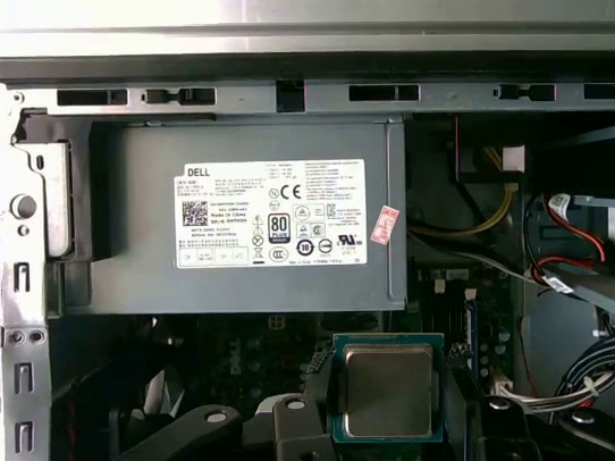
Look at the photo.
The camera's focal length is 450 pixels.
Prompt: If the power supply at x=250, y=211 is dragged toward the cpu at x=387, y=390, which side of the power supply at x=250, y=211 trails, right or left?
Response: left

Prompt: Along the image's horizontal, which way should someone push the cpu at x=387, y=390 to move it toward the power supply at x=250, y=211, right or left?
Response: left

